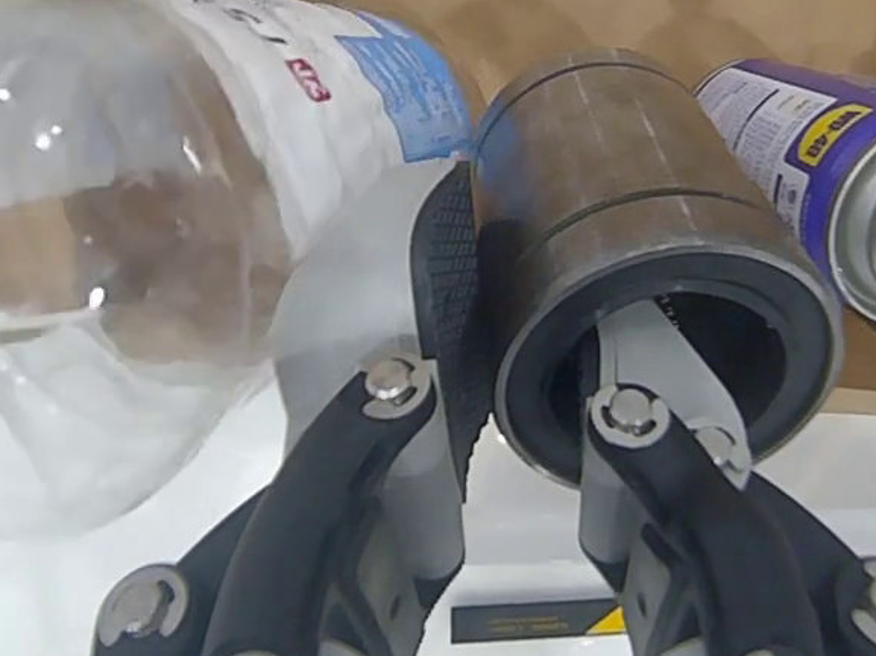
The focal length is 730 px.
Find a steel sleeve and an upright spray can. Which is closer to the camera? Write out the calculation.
Steel sleeve: pixel (642, 239), depth ≈ 10.5 cm
Upright spray can: pixel (860, 193), depth ≈ 13.3 cm
Depths: 10.5 < 13.3
Closer: steel sleeve
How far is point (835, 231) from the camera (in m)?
0.136
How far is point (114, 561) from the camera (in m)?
0.248
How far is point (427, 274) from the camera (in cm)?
10.8
